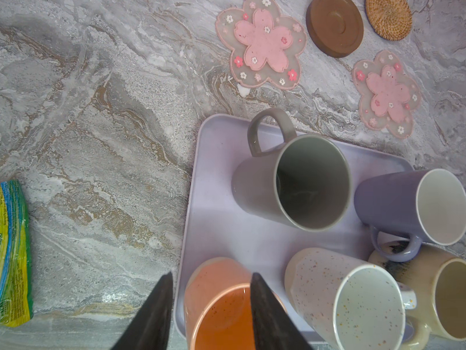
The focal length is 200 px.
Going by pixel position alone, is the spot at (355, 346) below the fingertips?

Yes.

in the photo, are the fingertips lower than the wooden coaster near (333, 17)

Yes.

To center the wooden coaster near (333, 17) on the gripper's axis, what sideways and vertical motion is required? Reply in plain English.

0.215 meters right and 0.158 meters up should do it.

